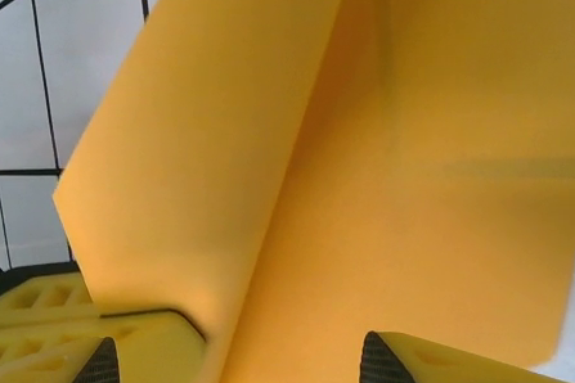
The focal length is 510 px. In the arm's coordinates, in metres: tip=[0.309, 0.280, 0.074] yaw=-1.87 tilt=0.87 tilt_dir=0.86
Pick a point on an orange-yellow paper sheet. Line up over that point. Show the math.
Orange-yellow paper sheet: pixel (422, 207)
Spot straight below the gripper: (407, 277)
Error right in the image ≈ 0.003 m
Error up in the image ≈ 0.020 m
Image right, in the arm's axes = (cos(yaw), sin(yaw)) = (cos(-1.87), sin(-1.87)) = (-0.295, -0.956)
Image up, in the arm's axes = (-sin(yaw), cos(yaw)) = (0.956, -0.295)
Move = error right × image right + error up × image up = 0.003 × (-0.295, -0.956) + 0.020 × (0.956, -0.295) = (0.018, -0.009) m
Goal = tip + move = (0.309, 0.280) + (0.018, -0.009) = (0.327, 0.271) m
Length of the move = √(0.018² + (-0.009)²) = 0.02012 m
Already lined up (within 0.02 m)? 0.02012 ≥ 0.02, so no
